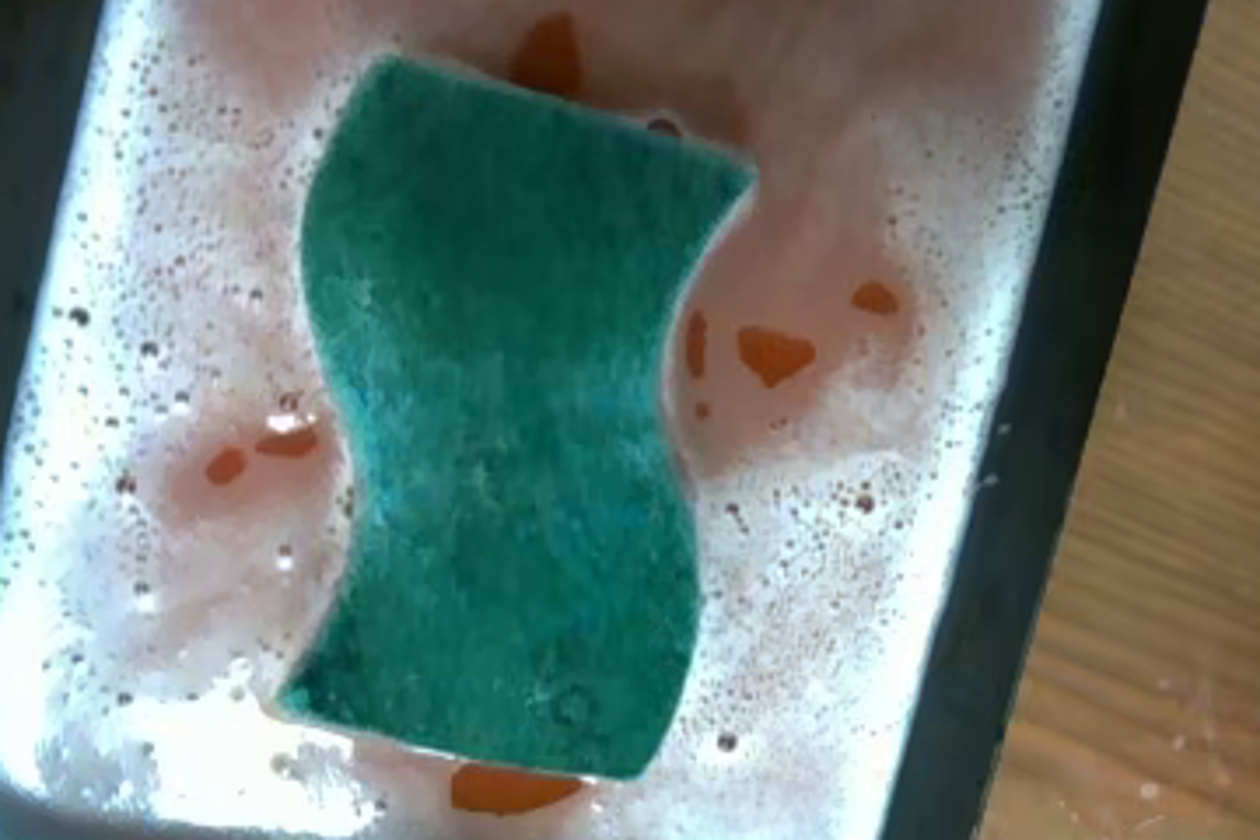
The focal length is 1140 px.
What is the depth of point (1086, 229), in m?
0.230
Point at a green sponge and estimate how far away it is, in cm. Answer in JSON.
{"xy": [516, 218], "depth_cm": 19.3}
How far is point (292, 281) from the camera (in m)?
0.203
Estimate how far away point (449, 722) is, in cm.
20.1
